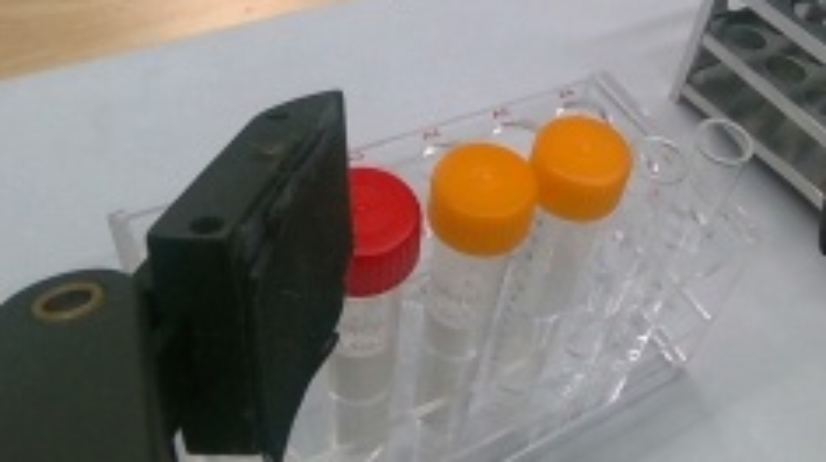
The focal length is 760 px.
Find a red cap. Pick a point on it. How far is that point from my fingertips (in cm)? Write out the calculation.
Where the fingertips would meet: pixel (578, 146), depth ~ 11.2 cm
Red cap: pixel (383, 204), depth ~ 13.2 cm
Forward = object depth - fingertip depth = 13.2 - 11.2 = 2.0 cm
Right of the fingertips ~ -3.2 cm
Down from the fingertips ~ 1.0 cm
Total distance = sqrt(forward**2 + right**2 + down**2) = sqrt(2.0**2 + (-3.2)**2 + 1.0**2) = 3.9 cm
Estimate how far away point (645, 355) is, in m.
0.260
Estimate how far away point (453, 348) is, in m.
0.175
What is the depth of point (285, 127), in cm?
8.8
